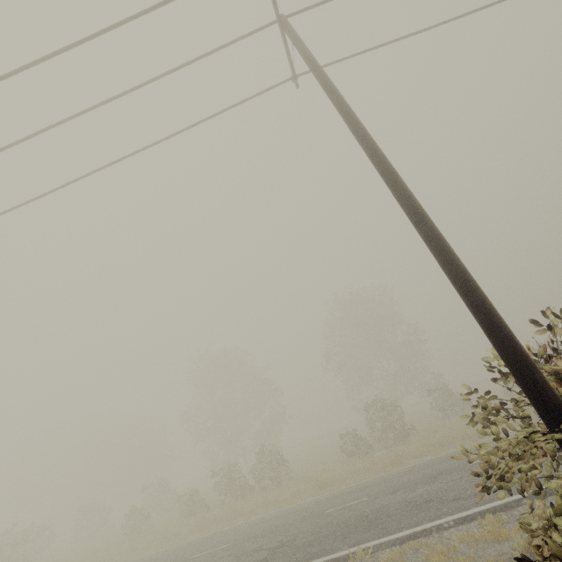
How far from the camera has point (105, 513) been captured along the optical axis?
28234 mm

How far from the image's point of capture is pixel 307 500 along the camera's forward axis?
46.3 ft

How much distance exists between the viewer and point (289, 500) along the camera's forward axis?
619 inches

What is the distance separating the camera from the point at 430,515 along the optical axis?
26.3 ft

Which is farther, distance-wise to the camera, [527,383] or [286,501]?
[286,501]

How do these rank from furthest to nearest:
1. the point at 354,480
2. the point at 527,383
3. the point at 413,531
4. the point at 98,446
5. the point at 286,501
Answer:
1. the point at 98,446
2. the point at 286,501
3. the point at 354,480
4. the point at 413,531
5. the point at 527,383

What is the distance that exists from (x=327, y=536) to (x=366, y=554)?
1951mm

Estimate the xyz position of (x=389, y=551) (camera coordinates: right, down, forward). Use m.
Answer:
(2.78, 6.96, 7.21)

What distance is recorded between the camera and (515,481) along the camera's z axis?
416 centimetres

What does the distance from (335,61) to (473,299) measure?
7.94m

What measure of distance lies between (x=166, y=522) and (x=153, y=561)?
10.1m

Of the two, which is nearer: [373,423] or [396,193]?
[396,193]

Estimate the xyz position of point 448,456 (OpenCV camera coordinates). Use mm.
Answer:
(7711, 8075, 12953)

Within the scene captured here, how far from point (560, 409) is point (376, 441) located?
22683mm

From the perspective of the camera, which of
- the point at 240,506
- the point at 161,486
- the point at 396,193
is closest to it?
the point at 396,193

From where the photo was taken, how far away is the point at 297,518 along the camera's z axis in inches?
455

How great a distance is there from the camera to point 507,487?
367 centimetres

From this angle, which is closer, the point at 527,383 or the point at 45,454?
the point at 527,383

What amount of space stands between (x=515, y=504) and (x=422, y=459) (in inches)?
340

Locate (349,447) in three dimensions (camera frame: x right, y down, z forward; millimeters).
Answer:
(5098, 12306, 20781)

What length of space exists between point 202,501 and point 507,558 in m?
20.8
